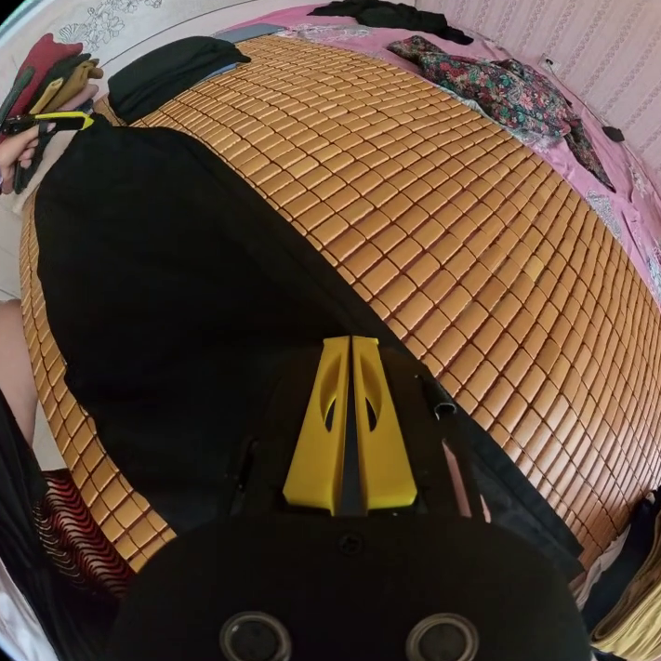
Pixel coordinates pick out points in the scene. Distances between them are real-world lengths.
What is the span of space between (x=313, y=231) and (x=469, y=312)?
18.1cm

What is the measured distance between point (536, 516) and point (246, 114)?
2.127 feet

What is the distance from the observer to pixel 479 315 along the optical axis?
0.775 ft

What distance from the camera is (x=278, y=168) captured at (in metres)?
0.287

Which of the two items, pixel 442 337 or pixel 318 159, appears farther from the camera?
pixel 318 159

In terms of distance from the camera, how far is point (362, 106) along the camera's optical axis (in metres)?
0.330

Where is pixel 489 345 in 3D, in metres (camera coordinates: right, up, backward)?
(0.156, -0.014, -0.227)

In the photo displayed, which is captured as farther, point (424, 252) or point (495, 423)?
point (424, 252)

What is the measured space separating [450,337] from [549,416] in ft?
0.470

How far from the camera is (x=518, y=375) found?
217 millimetres

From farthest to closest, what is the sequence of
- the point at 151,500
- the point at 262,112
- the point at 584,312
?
the point at 262,112
the point at 584,312
the point at 151,500

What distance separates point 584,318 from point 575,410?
11.9 centimetres

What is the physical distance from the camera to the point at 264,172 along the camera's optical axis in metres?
0.286

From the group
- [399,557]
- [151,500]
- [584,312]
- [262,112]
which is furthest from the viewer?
[262,112]

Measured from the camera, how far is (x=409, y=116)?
32.4 cm

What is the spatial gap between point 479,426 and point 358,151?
351mm

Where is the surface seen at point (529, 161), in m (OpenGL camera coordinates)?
(0.328, 0.292, -0.304)

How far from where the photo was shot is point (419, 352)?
0.232m

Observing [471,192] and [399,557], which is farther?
[471,192]

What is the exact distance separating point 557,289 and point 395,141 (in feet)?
0.957

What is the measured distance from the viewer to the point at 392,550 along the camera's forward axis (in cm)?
4.0

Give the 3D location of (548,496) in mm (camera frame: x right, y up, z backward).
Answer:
(230, -179, -181)

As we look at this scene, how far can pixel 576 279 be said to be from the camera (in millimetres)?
246
